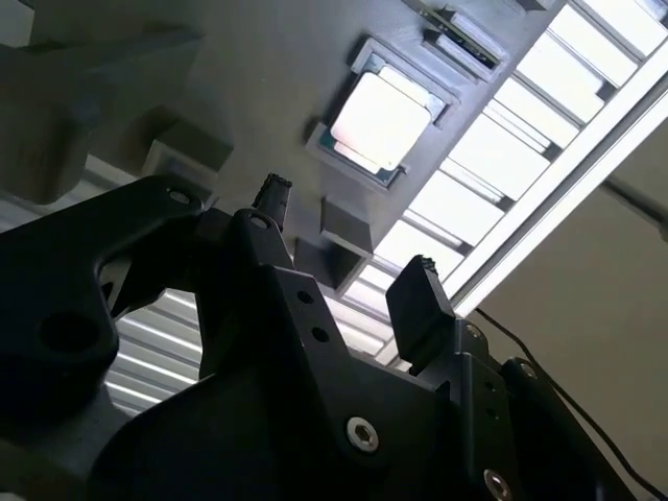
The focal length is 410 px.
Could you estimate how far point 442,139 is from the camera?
0.232 metres

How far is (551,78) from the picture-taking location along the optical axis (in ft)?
0.734

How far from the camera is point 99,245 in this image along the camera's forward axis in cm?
7.6

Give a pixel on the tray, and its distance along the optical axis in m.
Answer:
(261, 64), 0.211 m

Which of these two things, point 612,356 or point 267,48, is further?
point 612,356

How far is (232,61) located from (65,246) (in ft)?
0.553

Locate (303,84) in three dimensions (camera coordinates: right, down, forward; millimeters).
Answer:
(-16, -87, 217)

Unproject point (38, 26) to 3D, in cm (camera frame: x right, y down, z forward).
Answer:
(-14.7, -11.1, 20.3)

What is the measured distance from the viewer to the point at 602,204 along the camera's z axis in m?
1.120

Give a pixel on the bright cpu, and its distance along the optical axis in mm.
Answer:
(380, 119), 212 mm

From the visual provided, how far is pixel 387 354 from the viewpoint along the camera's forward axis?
13.01 inches

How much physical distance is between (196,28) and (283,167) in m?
0.082

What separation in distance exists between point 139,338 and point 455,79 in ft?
0.942

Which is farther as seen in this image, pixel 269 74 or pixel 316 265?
pixel 316 265

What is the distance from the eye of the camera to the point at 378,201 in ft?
0.830

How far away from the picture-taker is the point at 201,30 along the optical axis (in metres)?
0.203

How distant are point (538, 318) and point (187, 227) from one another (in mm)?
1440

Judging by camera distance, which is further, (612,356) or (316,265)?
(612,356)

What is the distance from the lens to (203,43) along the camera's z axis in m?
0.206
